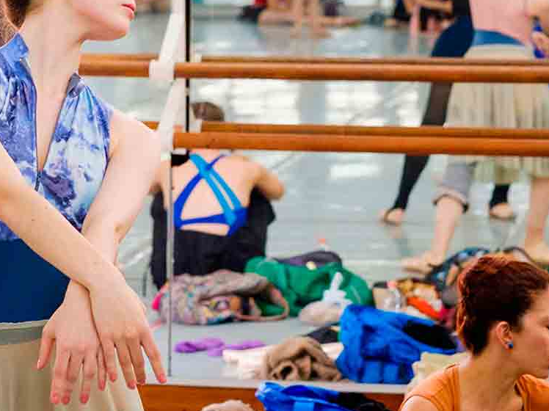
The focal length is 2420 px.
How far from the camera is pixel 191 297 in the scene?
8737 millimetres

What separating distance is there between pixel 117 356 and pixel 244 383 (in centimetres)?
406

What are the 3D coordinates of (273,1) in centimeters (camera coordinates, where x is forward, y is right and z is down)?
(2563, -1, -217)

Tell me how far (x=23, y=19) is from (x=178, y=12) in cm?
396

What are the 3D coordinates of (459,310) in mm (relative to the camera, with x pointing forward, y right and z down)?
(4402, 337, 192)

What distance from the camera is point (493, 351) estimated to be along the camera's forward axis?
4.29 metres

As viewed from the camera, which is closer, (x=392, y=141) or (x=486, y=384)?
(x=486, y=384)

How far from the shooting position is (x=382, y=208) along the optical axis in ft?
42.0

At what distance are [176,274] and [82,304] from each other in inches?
250

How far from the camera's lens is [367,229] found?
11855mm

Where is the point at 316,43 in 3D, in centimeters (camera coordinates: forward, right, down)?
(2322, 41, -155)

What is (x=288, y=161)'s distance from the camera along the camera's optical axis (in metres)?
15.2

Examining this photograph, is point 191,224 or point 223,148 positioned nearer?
point 223,148

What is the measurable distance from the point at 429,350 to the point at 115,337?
4.54 meters

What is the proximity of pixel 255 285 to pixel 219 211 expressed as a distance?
1.76 feet

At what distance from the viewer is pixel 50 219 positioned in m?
2.90

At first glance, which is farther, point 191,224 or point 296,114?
point 296,114

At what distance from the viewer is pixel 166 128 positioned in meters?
6.64

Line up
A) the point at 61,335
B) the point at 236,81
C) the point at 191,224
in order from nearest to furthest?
the point at 61,335
the point at 191,224
the point at 236,81

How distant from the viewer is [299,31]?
24261 millimetres

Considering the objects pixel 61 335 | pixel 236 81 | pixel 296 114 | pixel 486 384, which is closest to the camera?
pixel 61 335

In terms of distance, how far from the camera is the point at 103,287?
113 inches

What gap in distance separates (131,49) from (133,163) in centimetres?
1836
